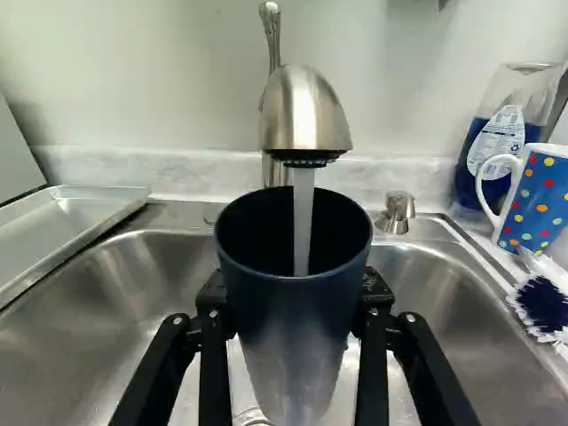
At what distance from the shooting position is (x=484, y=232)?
34.9 centimetres

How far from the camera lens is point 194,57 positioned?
1.138 feet

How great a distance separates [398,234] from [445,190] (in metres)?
0.156

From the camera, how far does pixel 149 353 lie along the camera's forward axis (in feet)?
0.332

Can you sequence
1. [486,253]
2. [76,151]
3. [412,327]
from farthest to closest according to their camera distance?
[76,151] → [486,253] → [412,327]

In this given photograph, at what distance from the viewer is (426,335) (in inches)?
4.30

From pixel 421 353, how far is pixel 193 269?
1.171 feet

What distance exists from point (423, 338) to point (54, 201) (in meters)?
0.646

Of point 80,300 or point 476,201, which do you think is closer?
point 80,300

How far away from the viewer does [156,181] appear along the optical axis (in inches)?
17.11

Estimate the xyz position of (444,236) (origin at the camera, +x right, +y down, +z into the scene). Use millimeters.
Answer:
(244, 25, 340)

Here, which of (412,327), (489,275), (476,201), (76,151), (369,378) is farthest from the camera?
(76,151)

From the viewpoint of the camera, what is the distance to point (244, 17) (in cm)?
31.7

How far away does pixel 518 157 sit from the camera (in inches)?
10.61

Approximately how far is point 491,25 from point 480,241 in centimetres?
32.6

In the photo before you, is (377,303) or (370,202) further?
(370,202)

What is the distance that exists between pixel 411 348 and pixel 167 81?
0.493 metres

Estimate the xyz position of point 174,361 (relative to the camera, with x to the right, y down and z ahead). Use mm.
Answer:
(-60, 71, 107)

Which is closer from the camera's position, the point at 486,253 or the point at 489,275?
the point at 489,275

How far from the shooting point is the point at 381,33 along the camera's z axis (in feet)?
1.034

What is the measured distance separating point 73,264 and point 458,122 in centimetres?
63.5

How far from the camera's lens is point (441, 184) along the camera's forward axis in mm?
396

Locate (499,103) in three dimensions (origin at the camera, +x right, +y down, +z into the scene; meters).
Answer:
(0.311, -0.177, 0.309)
